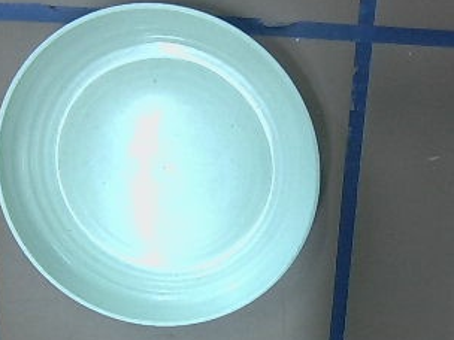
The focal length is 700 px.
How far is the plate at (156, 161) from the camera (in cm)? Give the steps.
Real size ≈ 19.3 cm
Edges: (156, 5), (156, 324)
Apparent size = 324 − 5 = 319 px
Depth = focal length × real size / apparent size = 700 × 19.3 / 319 = 42.4 cm
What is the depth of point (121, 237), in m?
0.447
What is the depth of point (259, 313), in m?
0.472
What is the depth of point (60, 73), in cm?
41.0
